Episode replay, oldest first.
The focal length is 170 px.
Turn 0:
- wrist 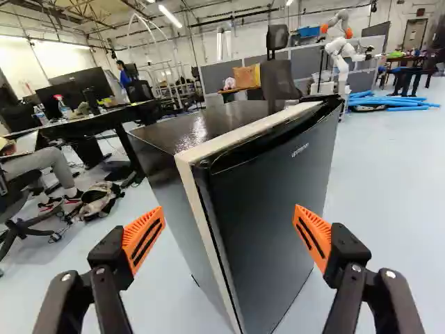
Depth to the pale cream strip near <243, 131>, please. approx. 31.3 centimetres
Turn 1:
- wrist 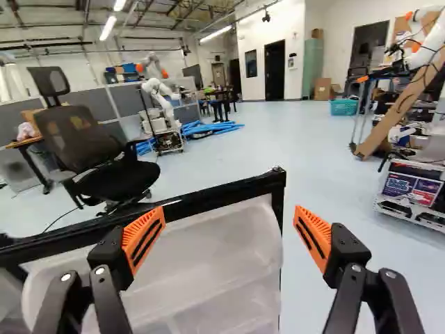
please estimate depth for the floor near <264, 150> approx. 252.7 centimetres
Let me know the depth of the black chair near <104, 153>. approx. 128.9 centimetres
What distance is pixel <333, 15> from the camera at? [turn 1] approx. 531.9 centimetres
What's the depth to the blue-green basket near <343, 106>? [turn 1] approx. 357.2 centimetres
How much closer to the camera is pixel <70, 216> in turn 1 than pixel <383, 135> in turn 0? 47.2 centimetres
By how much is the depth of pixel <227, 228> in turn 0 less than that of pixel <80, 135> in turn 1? 91.0 centimetres
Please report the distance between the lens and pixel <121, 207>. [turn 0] approx. 154.6 centimetres
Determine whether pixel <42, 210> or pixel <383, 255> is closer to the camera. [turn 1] pixel <383, 255>
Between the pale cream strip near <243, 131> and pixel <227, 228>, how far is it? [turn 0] approx. 17.7 centimetres
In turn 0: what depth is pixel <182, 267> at approx. 94.1 centimetres
